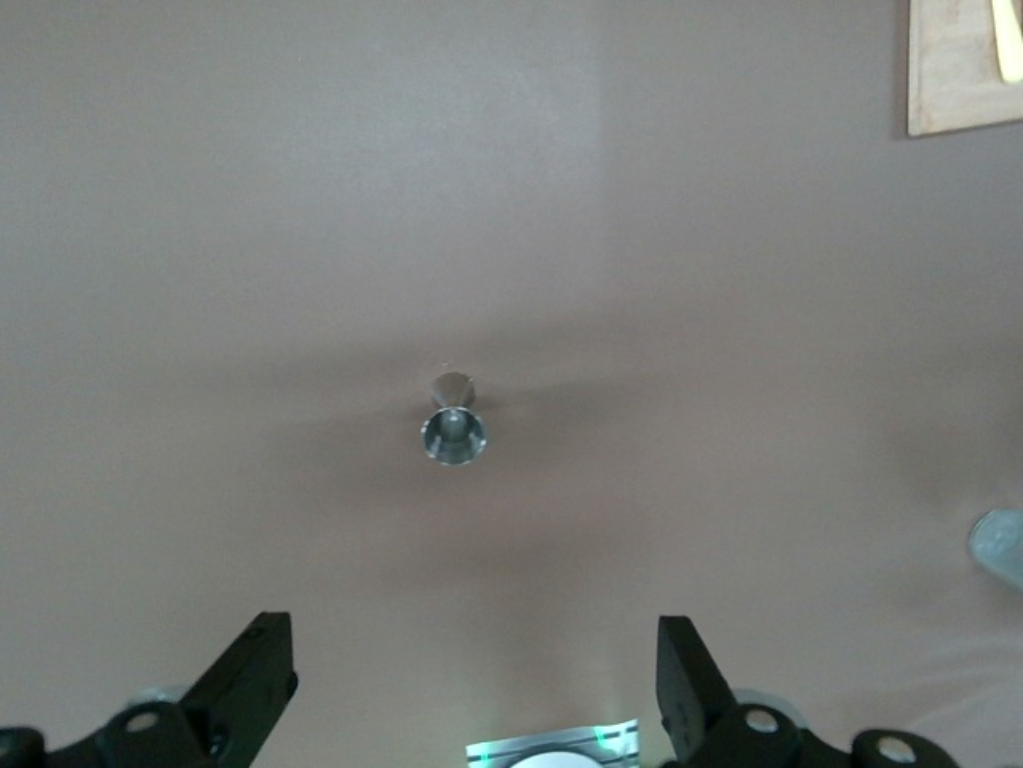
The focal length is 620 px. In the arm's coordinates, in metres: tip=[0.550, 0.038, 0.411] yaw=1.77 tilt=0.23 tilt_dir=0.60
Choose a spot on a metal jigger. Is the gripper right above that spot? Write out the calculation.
Metal jigger: pixel (453, 432)
Where the gripper would land: (462, 322)
Gap right in the picture: about -0.011 m
Gap up in the picture: about -0.069 m
Picture right, in the arm's axes = (cos(yaw), sin(yaw)) = (cos(1.77), sin(1.77)) = (-0.198, 0.980)
Picture up, in the arm's axes = (-sin(yaw), cos(yaw)) = (-0.980, -0.198)
Move = gap right * picture right + gap up * picture up = -0.011 * (-0.198, 0.980) + (-0.069) * (-0.980, -0.198) = (0.070, 0.003) m
New position = tip + move = (0.550, 0.038) + (0.070, 0.003) = (0.620, 0.041) m
Distance to move = sqrt(0.070^2 + 0.003^2) = 0.070 m
Lined up (within 0.02 m)? 0.070 >= 0.02, so no
